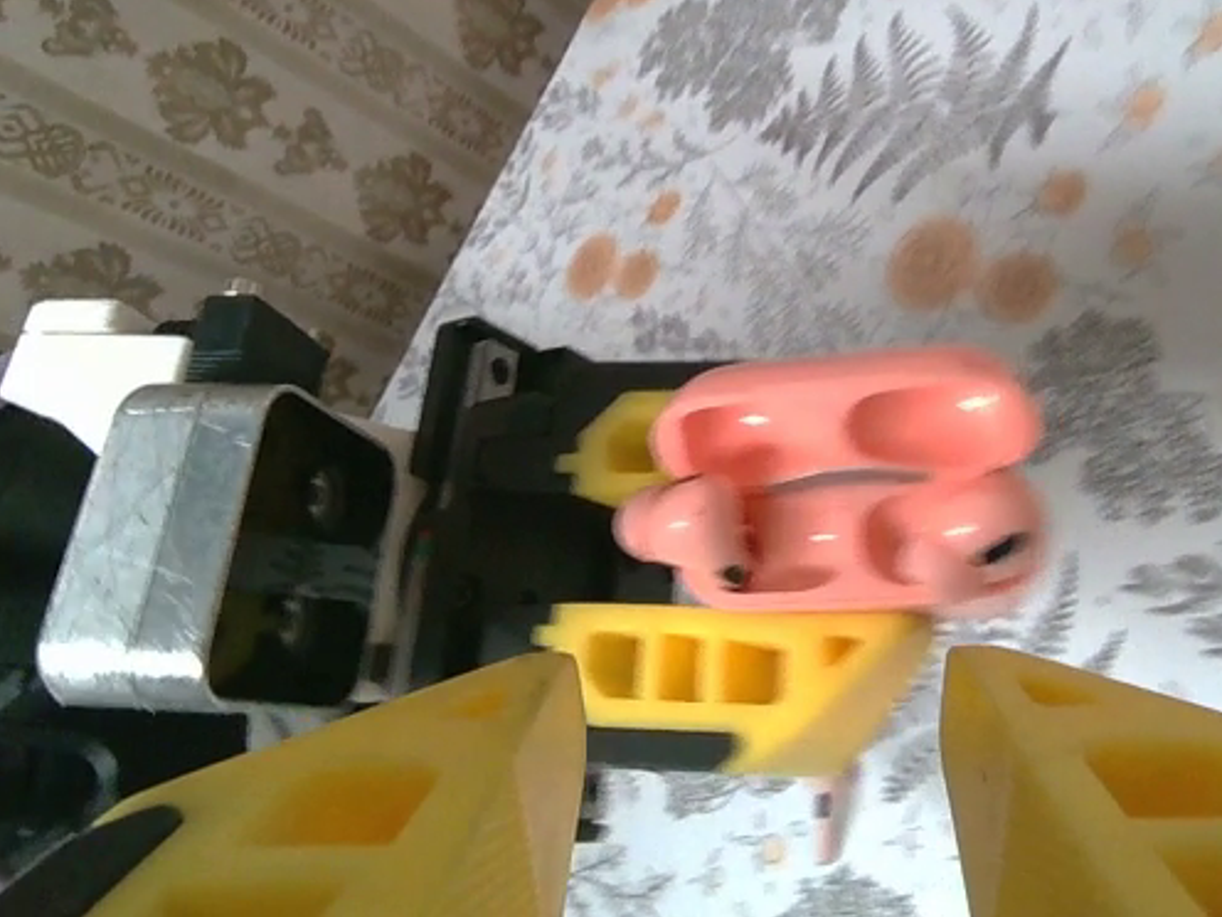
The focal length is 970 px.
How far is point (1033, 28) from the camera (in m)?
0.401
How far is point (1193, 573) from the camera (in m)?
0.282
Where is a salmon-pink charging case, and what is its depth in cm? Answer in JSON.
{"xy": [846, 481], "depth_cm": 15.8}
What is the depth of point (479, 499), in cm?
18.2
